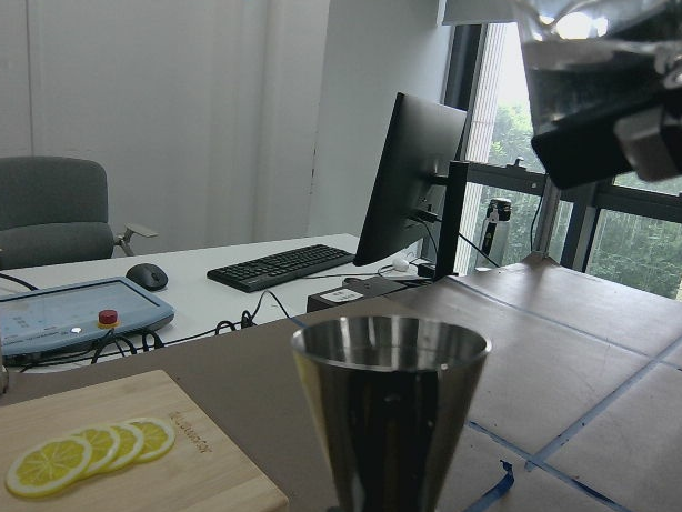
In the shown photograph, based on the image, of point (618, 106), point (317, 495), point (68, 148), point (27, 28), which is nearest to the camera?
point (618, 106)

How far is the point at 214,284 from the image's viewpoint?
1171mm

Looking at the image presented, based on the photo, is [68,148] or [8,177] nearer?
[8,177]

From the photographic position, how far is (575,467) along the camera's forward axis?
0.502m

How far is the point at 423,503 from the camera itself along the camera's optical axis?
115 millimetres

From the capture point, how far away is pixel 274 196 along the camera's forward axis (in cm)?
254.3

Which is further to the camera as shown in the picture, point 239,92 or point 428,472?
point 239,92

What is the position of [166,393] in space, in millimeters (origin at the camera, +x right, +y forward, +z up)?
(-174, 516, -137)

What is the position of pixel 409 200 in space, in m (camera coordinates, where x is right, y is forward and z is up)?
(0.141, 1.067, 0.115)

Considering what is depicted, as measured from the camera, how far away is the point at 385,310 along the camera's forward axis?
0.851 meters

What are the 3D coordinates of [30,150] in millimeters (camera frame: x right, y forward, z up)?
(-1298, 2174, 442)

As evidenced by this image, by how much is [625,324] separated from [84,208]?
188.6 cm

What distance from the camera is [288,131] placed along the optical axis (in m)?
2.426

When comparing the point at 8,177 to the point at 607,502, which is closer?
the point at 607,502

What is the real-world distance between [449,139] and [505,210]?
261 mm

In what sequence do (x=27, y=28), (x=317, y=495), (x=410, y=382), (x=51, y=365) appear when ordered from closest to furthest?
1. (x=410, y=382)
2. (x=317, y=495)
3. (x=51, y=365)
4. (x=27, y=28)

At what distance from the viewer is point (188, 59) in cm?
255.2

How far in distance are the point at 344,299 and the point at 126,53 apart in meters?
1.945

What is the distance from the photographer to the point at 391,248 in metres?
1.071

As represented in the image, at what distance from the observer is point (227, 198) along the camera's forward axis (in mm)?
2711

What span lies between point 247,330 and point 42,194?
155.1 cm

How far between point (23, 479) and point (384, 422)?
1.262ft

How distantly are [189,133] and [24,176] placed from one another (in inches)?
37.70
